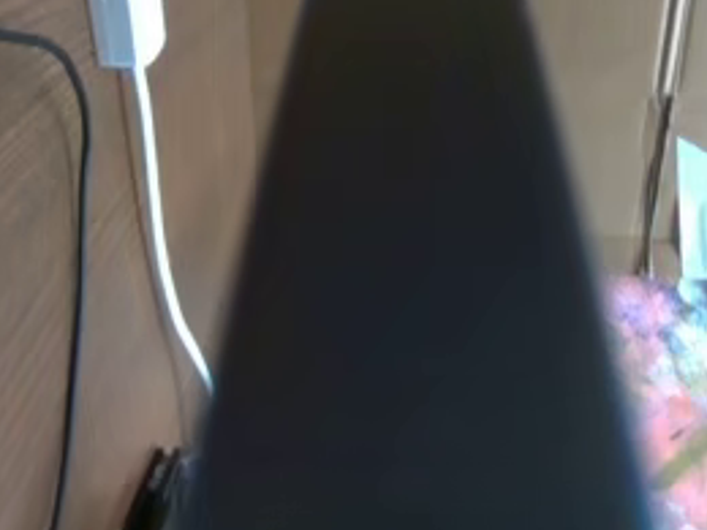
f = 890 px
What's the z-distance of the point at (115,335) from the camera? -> 56 cm
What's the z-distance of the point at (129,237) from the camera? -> 58 cm
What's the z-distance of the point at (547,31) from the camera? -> 88 cm
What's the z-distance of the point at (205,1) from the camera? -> 74 cm
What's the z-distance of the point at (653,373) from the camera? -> 108 cm
